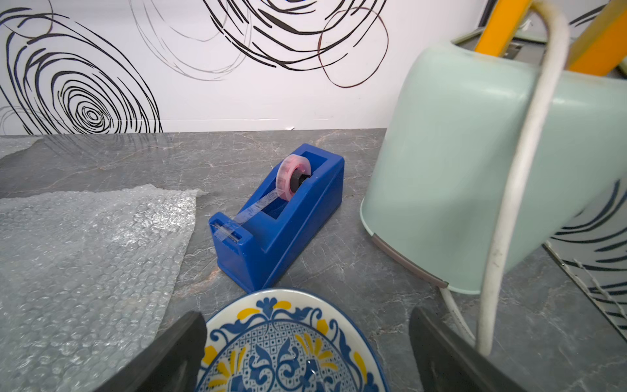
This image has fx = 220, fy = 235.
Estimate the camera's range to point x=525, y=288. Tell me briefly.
202 mm, roughly.

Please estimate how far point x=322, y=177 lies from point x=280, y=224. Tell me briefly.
It comes to 63 mm.

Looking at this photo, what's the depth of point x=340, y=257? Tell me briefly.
It's about 230 mm away.

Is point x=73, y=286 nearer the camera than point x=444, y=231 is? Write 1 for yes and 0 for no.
0

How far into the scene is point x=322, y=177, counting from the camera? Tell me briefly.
Maybe 221 mm.

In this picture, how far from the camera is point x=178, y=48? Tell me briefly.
About 402 mm from the camera.

